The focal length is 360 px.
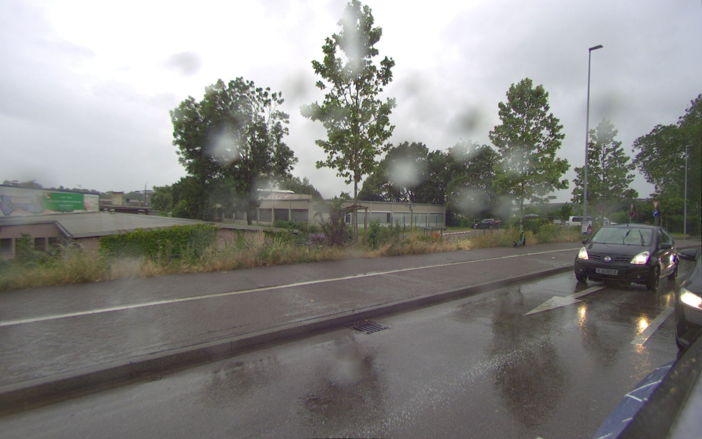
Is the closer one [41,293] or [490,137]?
[41,293]

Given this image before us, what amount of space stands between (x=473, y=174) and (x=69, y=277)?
218 feet

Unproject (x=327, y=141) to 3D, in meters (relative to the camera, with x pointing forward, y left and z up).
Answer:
(13.37, 0.70, 2.63)

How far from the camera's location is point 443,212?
66.1 metres

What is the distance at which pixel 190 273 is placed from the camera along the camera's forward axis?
25.1ft

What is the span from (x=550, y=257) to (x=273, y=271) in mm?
9986

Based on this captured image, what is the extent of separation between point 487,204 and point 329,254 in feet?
196

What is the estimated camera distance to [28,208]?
4315 centimetres

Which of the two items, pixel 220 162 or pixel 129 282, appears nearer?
pixel 129 282

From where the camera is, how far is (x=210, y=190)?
107 feet

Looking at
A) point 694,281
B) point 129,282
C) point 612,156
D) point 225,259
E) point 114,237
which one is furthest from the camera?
point 612,156

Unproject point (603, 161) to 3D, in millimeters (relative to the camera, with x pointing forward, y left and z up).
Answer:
(27982, -19826, 3998)

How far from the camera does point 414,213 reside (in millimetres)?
60655

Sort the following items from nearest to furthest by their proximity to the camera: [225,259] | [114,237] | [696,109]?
[225,259], [114,237], [696,109]

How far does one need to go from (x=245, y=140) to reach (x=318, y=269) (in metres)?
27.6

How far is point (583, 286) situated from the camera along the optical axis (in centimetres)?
830

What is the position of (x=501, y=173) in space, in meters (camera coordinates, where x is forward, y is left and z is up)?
(19.40, -8.29, 2.17)

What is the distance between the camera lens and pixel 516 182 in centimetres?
1979

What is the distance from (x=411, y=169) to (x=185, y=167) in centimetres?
4806

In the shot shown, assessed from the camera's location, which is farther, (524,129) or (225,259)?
(524,129)

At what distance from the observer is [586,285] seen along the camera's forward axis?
8357mm

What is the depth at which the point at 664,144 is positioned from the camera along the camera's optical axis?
151ft

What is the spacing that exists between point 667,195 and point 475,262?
42.1 metres
